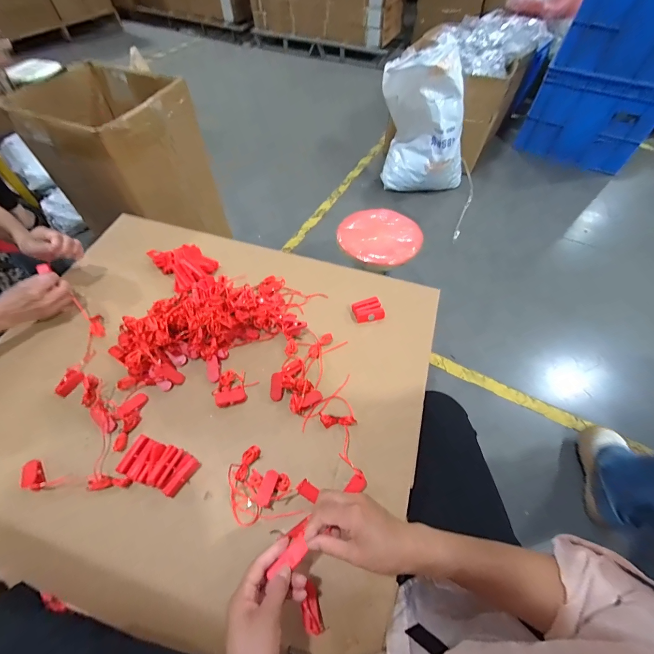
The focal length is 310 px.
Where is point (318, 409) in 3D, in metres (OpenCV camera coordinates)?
(-0.015, 0.144, 0.542)

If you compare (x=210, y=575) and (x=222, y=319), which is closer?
(x=210, y=575)

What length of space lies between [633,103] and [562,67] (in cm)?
38.2

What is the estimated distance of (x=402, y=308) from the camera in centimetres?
67.2

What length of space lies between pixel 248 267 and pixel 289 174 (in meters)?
1.382

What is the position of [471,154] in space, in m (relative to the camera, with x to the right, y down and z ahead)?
(0.748, -0.893, 1.612)

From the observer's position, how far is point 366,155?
1.864m

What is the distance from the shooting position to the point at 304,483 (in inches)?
18.54

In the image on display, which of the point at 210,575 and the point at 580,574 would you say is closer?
the point at 580,574

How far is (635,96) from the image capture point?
147.9 centimetres

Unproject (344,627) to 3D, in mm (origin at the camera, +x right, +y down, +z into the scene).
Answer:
(23, 399, 414)

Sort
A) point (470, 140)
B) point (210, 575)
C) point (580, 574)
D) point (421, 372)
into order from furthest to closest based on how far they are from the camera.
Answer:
point (470, 140) > point (421, 372) > point (210, 575) > point (580, 574)

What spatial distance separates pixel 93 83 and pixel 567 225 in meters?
2.019

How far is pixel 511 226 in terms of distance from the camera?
58.02 inches

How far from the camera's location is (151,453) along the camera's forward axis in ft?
1.585

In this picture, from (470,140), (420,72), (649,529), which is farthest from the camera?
(470,140)

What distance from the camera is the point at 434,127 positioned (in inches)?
55.53

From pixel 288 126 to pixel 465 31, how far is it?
1.180 meters

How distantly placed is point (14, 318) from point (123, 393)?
0.267 m

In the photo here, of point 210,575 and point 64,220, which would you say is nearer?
point 210,575

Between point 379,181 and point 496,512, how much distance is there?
5.339 ft

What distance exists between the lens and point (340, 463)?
505mm

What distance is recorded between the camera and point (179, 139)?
0.890 m
